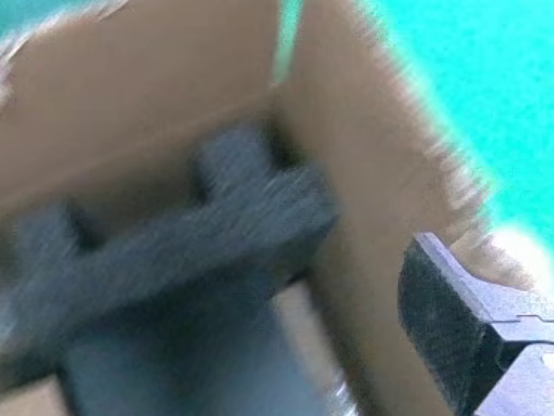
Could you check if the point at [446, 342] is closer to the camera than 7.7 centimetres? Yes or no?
no

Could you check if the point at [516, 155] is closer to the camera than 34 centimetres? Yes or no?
no

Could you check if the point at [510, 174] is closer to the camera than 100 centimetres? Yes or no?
yes

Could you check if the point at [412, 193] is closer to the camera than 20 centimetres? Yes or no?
no

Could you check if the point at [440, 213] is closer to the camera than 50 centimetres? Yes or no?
yes

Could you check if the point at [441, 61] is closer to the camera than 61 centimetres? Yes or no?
yes

